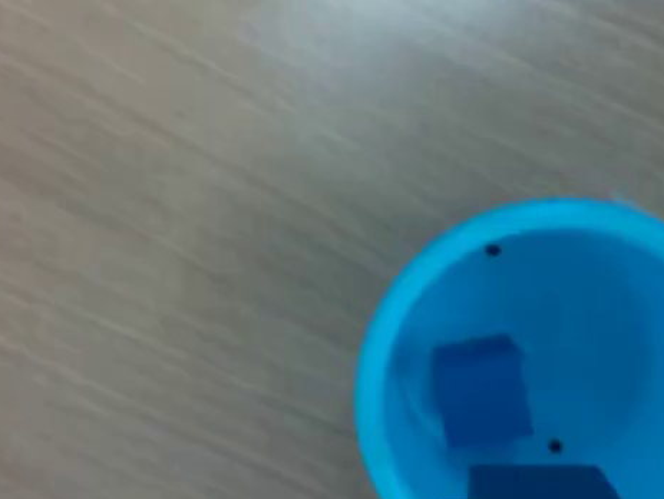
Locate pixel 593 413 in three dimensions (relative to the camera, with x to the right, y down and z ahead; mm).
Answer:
(84, 53, 280)

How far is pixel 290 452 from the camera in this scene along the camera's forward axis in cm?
29.8

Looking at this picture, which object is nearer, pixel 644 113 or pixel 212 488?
pixel 644 113

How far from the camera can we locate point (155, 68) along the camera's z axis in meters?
0.289

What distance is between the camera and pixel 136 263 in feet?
0.973

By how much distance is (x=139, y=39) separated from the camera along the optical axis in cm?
28.9

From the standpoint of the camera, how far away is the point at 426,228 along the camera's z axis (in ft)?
0.938

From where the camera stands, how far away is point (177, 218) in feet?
0.963

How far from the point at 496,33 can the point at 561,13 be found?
0.82 inches

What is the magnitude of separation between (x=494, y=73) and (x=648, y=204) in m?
0.065

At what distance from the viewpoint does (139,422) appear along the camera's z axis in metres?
0.302

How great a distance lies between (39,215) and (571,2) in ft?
0.610

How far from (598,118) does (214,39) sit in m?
0.126

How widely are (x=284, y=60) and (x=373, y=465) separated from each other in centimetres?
13.5

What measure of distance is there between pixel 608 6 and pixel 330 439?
16.7 cm

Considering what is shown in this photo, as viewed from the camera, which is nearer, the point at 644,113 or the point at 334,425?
the point at 644,113

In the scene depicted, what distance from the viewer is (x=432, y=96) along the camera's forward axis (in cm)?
28.1

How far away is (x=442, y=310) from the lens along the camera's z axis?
281 mm

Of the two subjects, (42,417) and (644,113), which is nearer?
(644,113)

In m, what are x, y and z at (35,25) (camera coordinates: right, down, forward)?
(-0.096, -0.073, 0.292)

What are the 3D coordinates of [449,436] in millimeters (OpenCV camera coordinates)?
(35, 56, 259)
